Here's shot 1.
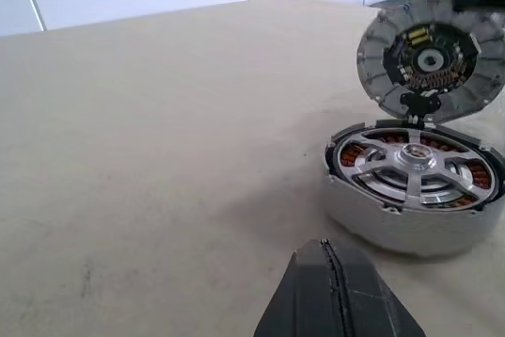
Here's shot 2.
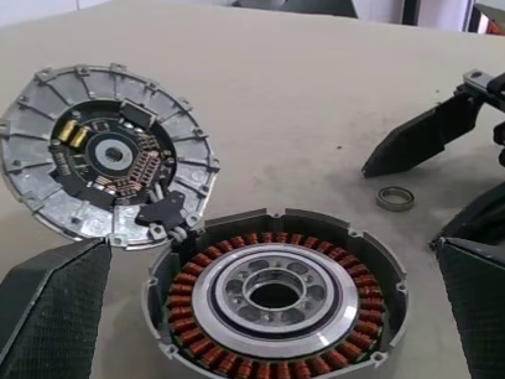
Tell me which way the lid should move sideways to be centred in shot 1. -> Left.
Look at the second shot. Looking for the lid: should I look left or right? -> Left.
